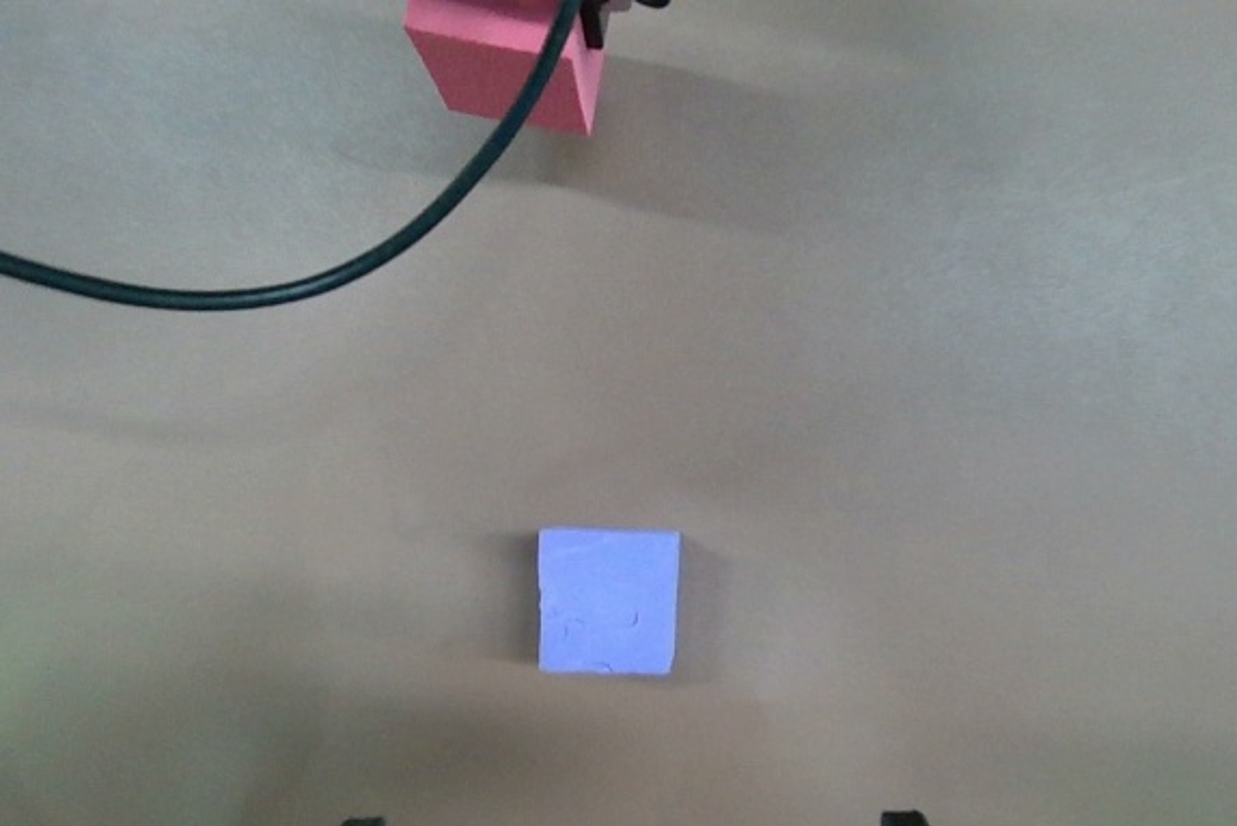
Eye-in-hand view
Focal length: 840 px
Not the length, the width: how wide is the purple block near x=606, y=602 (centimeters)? About 6.0 centimeters across.
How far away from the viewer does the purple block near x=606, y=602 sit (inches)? Close to 14.2 inches.
